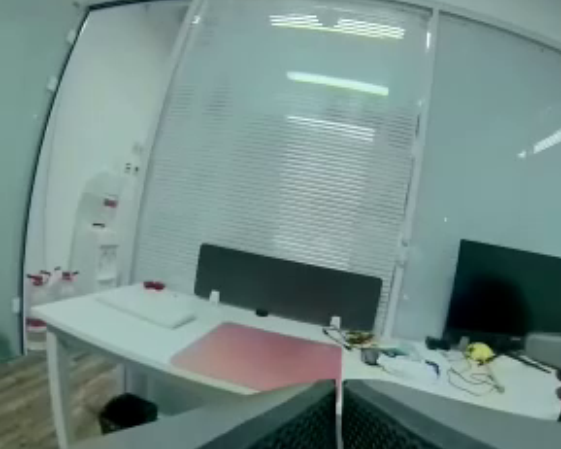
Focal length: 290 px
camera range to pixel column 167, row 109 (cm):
140
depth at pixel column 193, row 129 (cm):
137
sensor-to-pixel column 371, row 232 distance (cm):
118
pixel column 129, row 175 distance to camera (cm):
267
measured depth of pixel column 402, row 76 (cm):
120
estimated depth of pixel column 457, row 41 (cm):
114
